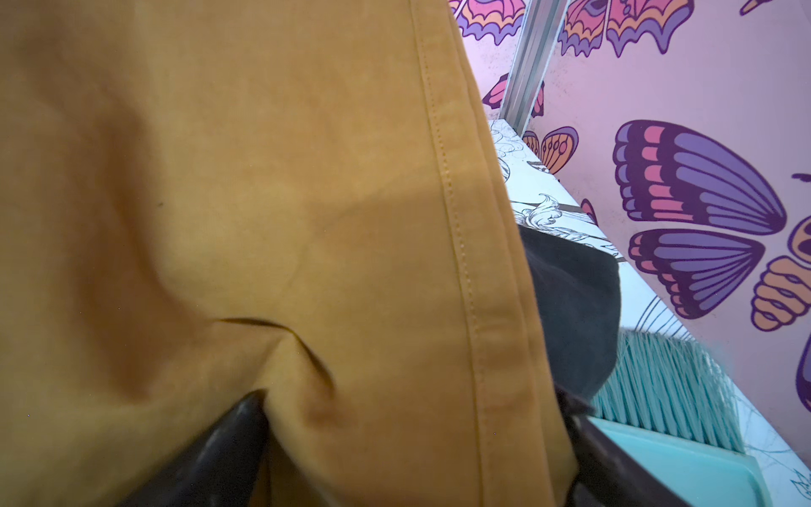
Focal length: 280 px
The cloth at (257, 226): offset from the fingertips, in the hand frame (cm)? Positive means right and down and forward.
(-4.4, -5.5, 1.7)

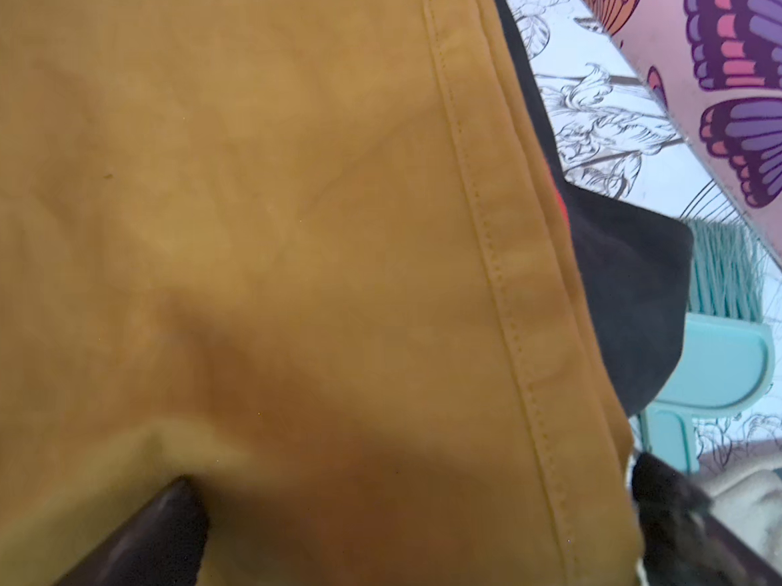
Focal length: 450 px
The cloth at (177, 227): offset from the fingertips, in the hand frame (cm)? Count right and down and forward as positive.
(-5.7, -4.5, 3.2)

